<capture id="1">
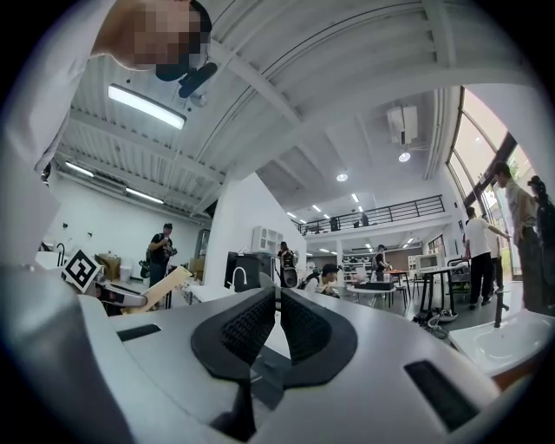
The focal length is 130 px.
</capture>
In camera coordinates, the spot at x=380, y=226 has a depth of 16 feet.
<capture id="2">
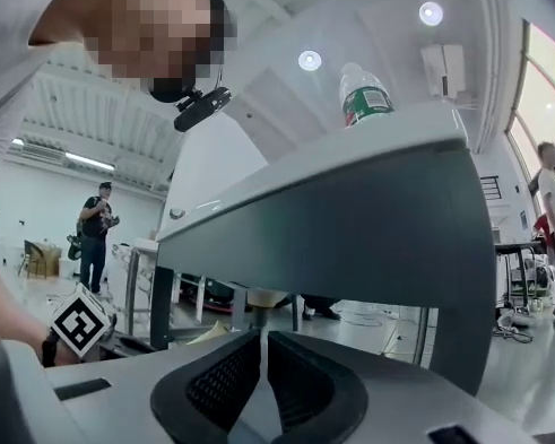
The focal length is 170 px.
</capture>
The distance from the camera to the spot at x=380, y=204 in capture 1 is 17 feet.
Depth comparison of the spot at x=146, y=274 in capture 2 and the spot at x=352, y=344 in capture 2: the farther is the spot at x=146, y=274 in capture 2.
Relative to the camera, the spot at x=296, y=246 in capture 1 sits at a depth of 15 feet.
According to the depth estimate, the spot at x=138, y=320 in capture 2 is 4 feet from the camera.
